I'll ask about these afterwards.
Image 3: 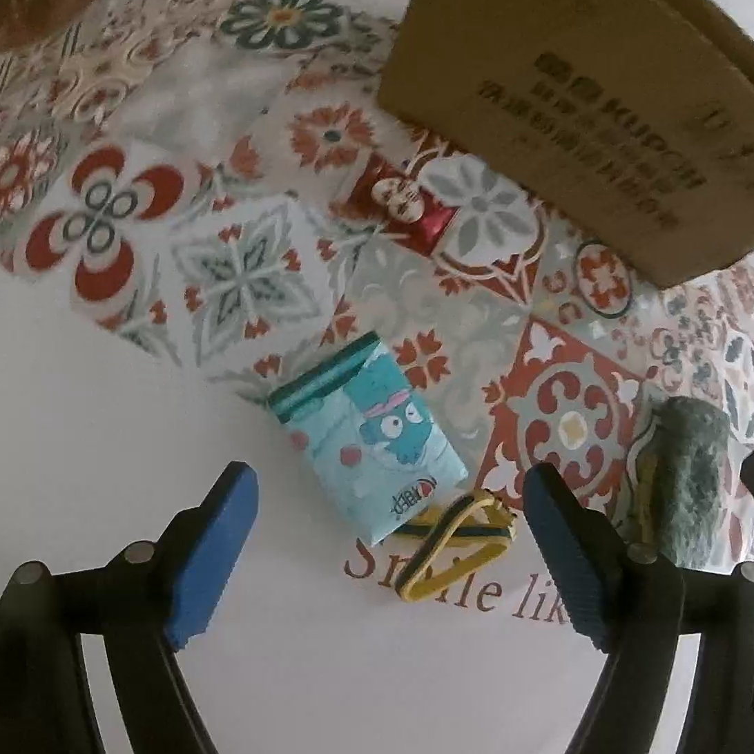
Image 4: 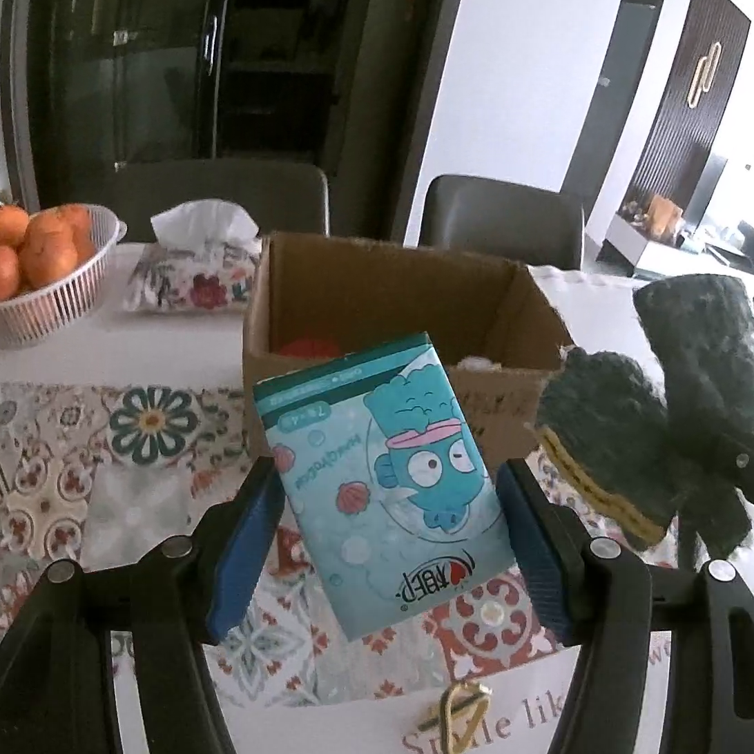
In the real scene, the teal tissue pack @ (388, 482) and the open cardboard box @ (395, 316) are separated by 31.4cm, point to point.
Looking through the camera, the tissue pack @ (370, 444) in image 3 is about 15.9cm away.
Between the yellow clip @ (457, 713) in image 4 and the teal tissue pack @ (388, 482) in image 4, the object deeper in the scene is the yellow clip.
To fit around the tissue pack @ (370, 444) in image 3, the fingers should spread 5.0cm.
